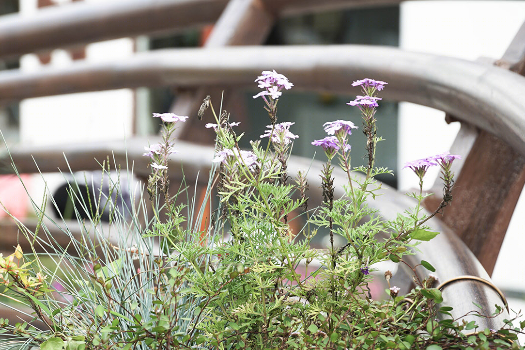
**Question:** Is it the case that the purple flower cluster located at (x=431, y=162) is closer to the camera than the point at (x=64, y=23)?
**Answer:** Yes

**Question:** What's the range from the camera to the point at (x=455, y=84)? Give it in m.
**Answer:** Looks like 1.20 metres.

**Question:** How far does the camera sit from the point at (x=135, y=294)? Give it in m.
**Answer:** That's 1.01 metres.

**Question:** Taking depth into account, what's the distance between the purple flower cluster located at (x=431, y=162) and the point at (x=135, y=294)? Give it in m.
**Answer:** Approximately 0.30 metres.

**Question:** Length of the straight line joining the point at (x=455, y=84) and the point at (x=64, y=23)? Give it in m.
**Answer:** They're about 1.27 metres apart.

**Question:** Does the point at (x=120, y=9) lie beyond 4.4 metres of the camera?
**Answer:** No

